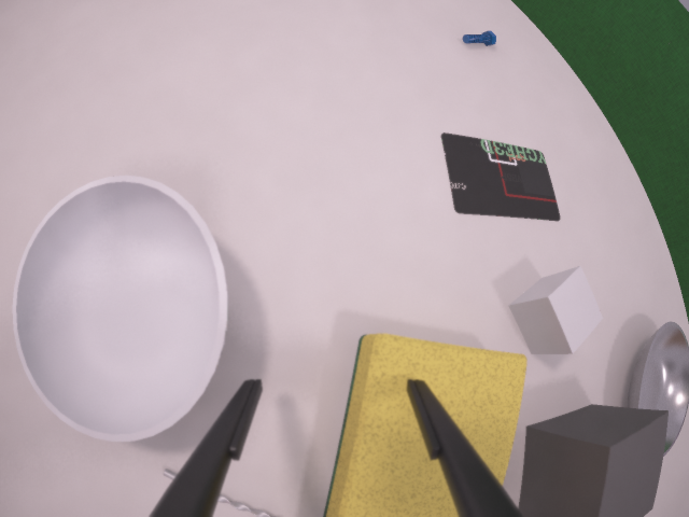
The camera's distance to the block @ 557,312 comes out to 13.2 cm.
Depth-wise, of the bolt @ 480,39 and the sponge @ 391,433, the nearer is the sponge.
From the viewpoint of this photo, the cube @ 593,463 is 9.6 cm away.
